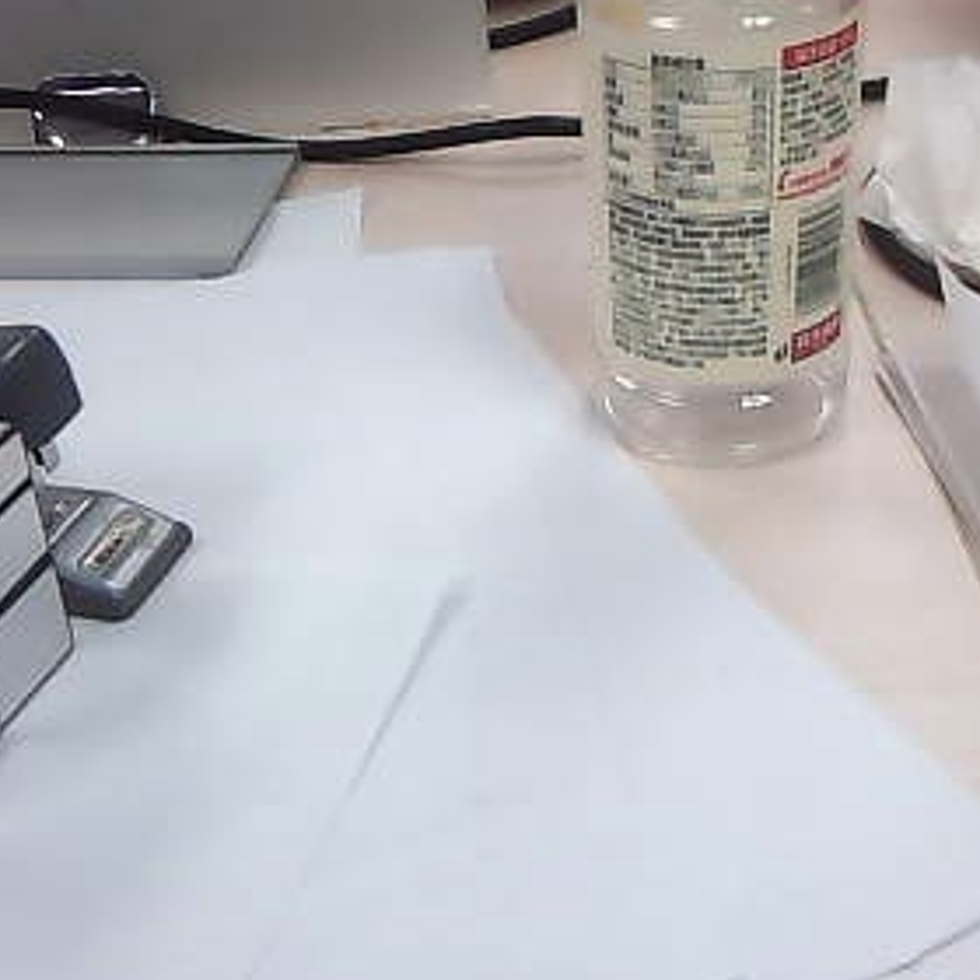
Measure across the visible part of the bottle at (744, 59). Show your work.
Real size ~ 5.7 cm
Edges: (589, 59), (855, 59)
Apparent size = 855 - 589 = 266 px
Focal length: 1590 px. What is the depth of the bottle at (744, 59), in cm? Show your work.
Depth = focal length * real size / apparent size = 1590 * 5.7 / 266 = 34.1 cm
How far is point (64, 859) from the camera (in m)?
0.29
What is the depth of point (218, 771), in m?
0.31
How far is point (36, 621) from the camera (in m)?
0.33
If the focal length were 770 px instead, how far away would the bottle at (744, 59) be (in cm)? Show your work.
Depth = focal length * real size / apparent size = 770 * 5.7 / 266 = 16.5 cm
